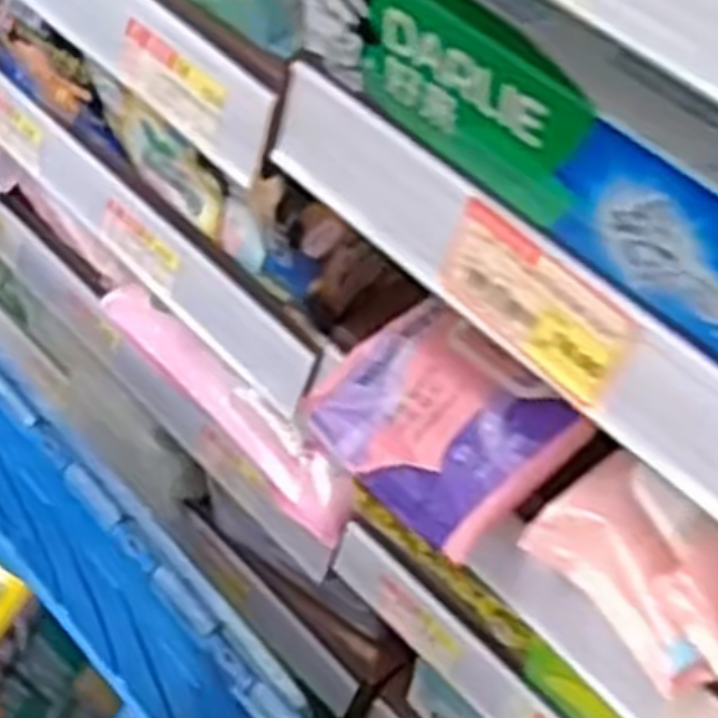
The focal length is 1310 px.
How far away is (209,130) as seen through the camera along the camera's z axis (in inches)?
20.33

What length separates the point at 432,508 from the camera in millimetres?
534

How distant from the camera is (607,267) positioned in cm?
39.5

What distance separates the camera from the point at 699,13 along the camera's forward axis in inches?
11.43

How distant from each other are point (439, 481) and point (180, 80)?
0.19 m

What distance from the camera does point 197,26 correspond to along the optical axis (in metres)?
0.51

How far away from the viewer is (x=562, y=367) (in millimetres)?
418

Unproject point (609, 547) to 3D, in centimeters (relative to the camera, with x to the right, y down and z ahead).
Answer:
(9.4, 7.2, 50.0)

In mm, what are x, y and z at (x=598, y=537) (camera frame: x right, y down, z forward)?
(90, 68, 502)

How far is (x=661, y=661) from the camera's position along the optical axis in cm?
48.8

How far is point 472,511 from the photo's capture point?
0.52 metres

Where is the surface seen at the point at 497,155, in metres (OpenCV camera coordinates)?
(0.042, -0.062, 0.410)

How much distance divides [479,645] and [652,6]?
0.46m

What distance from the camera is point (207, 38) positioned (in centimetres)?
50.9
